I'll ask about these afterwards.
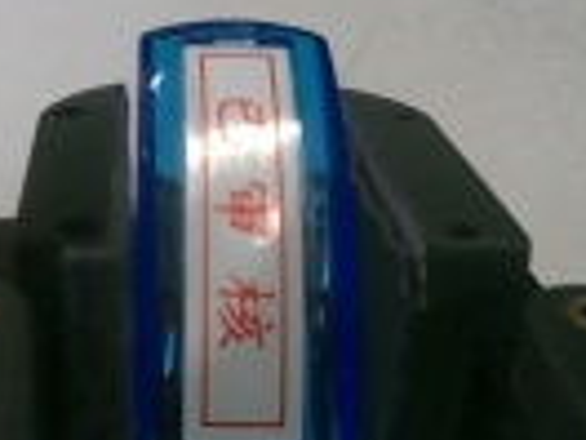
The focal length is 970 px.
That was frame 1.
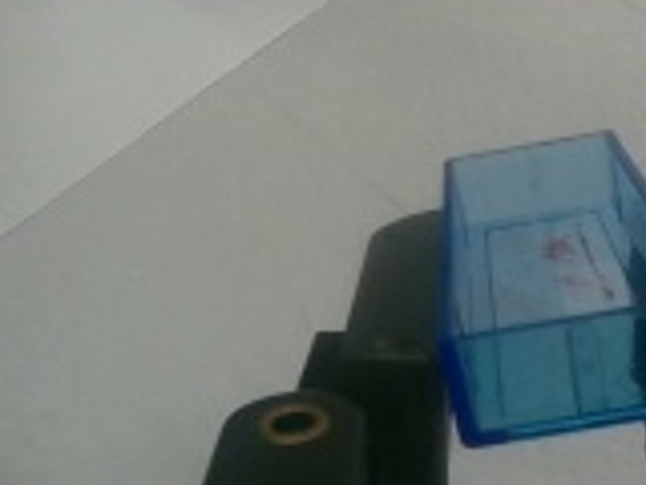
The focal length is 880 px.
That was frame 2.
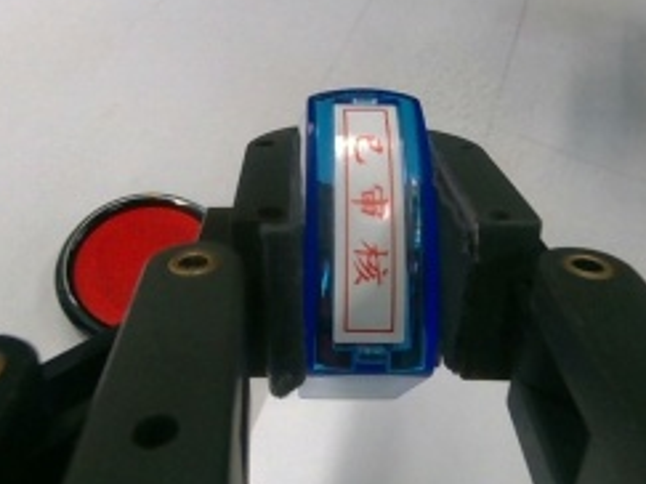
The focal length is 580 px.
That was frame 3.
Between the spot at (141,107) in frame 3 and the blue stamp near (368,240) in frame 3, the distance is 219 millimetres.
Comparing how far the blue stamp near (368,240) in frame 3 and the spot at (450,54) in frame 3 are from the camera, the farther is the spot at (450,54) in frame 3.
